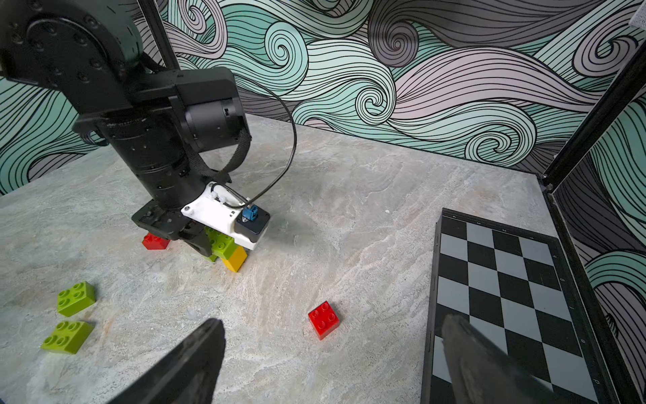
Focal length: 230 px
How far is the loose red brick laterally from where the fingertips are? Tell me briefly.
Approximately 0.009 meters left.
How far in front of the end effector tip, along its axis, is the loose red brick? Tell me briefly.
Close to 0.143 meters.
